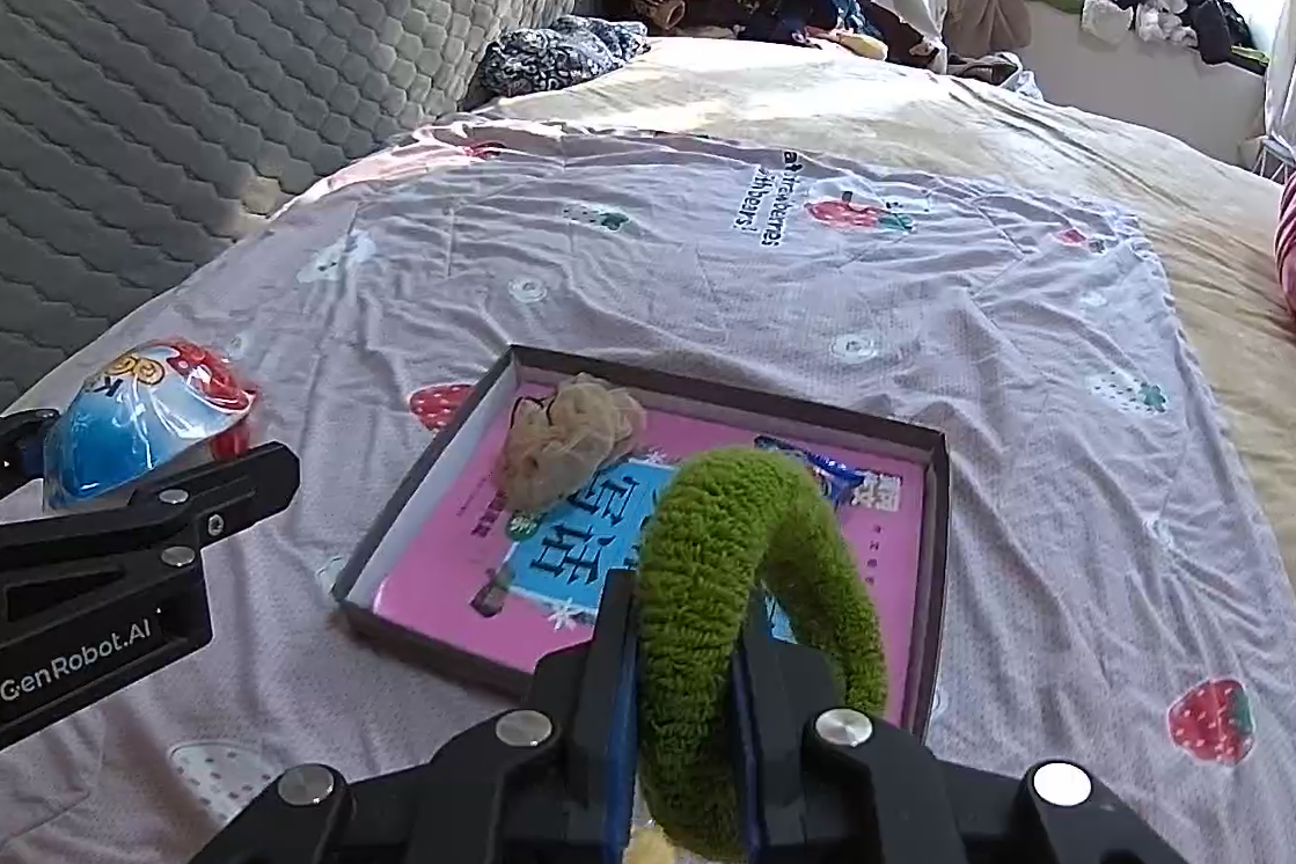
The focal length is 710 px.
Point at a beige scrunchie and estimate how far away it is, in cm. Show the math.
Pixel: (571, 438)
Endpoints: (498, 478), (627, 392)
Size in pixels = sqrt((627 - 498)^2 + (478 - 392)^2) = 155 px
Real size ≈ 9.5 cm
Depth = focal length * real size / size in pixels = 710 * 9.5 / 155 = 43.5 cm
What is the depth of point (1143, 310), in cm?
61.0
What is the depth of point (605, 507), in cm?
42.4
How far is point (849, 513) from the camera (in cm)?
42.0
